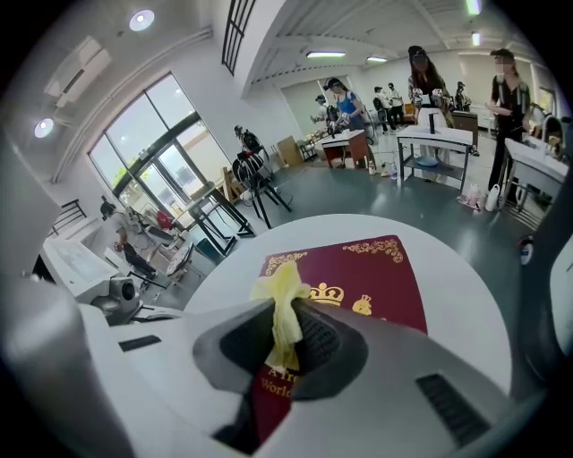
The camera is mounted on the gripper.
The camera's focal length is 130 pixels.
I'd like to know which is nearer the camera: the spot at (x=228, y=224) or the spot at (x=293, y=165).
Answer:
The spot at (x=228, y=224)
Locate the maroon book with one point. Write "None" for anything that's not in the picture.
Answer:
(x=358, y=286)
